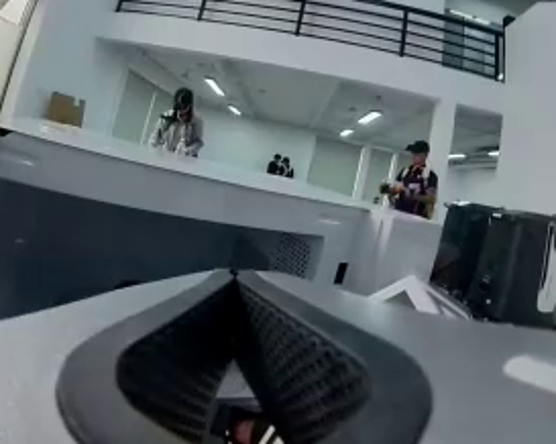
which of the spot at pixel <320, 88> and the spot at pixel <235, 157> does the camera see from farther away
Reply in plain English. Between the spot at pixel <320, 88> and the spot at pixel <235, 157>, the greater distance from the camera belongs to the spot at pixel <235, 157>.
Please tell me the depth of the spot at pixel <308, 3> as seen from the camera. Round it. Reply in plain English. The spot at pixel <308, 3> lies at roughly 11 feet from the camera.
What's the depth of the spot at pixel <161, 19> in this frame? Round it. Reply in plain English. Along the camera's viewing axis, the spot at pixel <161, 19> is 12 feet out.
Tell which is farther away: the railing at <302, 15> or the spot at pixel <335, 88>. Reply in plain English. Checking the railing at <302, 15> against the spot at pixel <335, 88>, the farther from the camera turns out to be the spot at pixel <335, 88>.
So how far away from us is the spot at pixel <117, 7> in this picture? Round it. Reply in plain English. The spot at pixel <117, 7> lies at roughly 12 feet from the camera.
